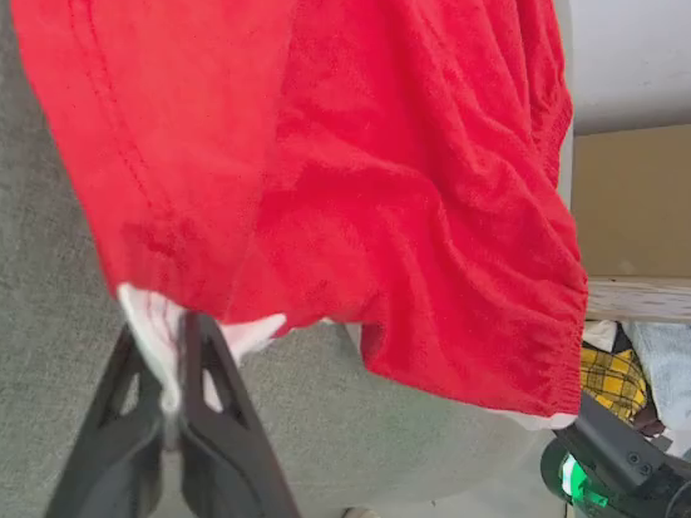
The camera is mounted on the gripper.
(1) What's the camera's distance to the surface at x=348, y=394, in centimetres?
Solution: about 28.9 centimetres
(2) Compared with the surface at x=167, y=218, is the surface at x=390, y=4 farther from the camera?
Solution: yes
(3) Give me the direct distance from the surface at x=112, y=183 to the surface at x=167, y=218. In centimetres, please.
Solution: about 1.3 centimetres
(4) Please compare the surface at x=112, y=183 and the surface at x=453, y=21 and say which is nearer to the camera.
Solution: the surface at x=112, y=183
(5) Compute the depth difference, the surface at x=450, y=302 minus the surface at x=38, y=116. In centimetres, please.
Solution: about 13.3 centimetres
